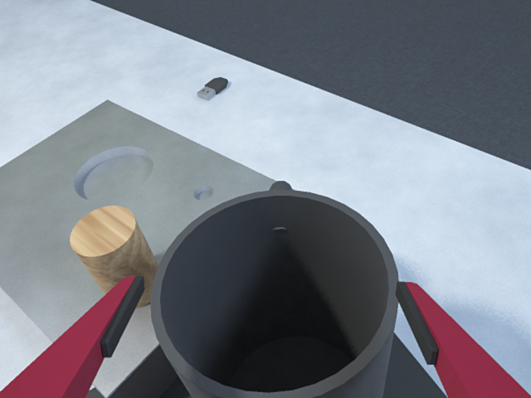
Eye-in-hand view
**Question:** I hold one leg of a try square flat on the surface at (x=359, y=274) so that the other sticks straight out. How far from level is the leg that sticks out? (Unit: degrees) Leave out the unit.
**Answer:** 0

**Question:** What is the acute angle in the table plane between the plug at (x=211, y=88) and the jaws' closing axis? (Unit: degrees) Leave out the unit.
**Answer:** 54

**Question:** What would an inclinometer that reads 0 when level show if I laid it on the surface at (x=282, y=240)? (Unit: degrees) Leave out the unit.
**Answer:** 90

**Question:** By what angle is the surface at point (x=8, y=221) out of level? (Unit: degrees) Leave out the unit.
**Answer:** 0

